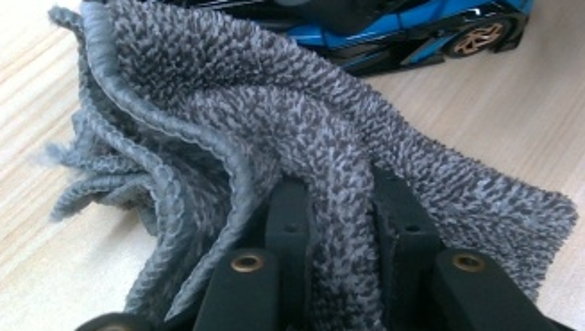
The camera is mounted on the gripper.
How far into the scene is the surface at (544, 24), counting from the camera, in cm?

15.3

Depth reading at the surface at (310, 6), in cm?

10.0

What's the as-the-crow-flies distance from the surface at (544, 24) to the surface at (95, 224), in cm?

18.1

